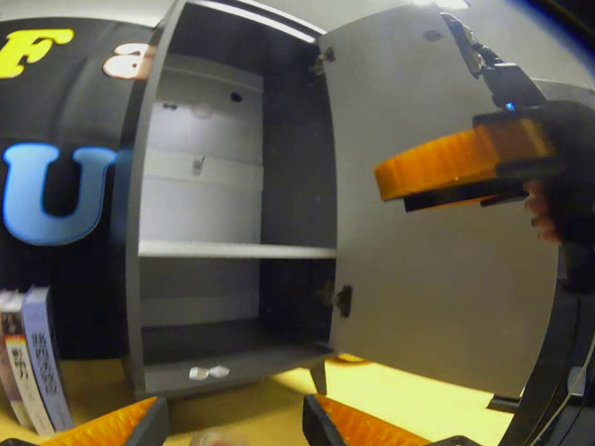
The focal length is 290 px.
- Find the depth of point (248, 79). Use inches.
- About 30.7 inches.
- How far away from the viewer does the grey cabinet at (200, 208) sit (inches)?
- About 25.7 inches.
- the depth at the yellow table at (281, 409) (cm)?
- About 45.0 centimetres.
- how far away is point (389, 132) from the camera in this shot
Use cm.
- About 46.1 centimetres.
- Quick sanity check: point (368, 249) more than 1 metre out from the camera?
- No.
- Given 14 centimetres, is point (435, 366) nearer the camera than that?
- No.
